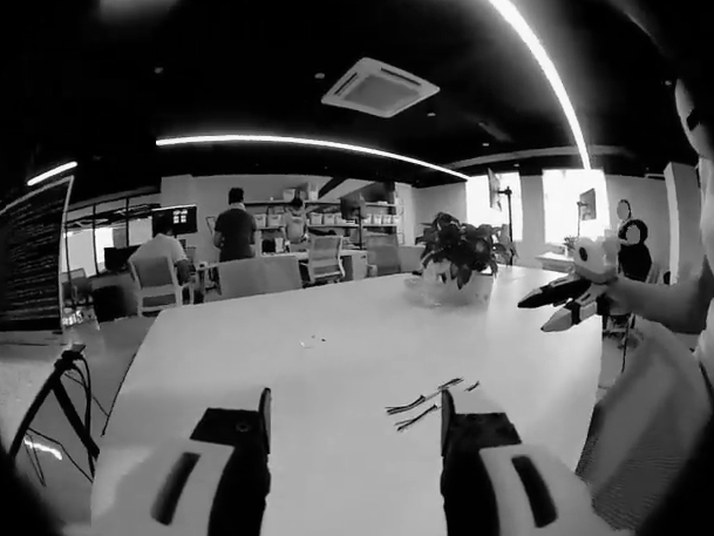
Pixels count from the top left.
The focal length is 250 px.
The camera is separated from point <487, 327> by 61 cm.
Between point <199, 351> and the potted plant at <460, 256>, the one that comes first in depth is point <199, 351>.
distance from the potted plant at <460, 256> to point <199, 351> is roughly 85 cm
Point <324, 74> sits 211 cm from the camera.
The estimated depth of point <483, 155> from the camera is 479 cm.
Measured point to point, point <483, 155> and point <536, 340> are 571 cm apart.
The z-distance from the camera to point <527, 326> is 58 cm.
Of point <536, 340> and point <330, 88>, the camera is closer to point <536, 340>.
